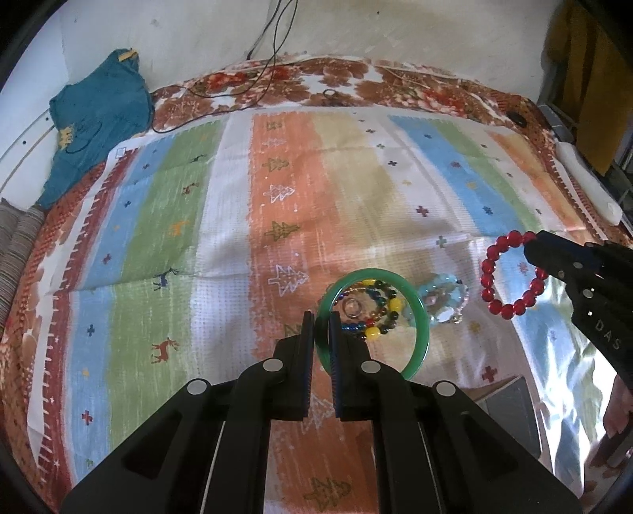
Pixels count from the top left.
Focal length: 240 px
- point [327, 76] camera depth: 22.5 in.
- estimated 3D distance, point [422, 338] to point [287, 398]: 3.2 in.
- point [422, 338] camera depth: 4.6 in.
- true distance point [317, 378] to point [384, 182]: 11.0 in.
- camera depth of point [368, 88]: 22.1 in.
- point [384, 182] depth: 13.3 in.
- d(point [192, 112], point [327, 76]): 15.9 in.
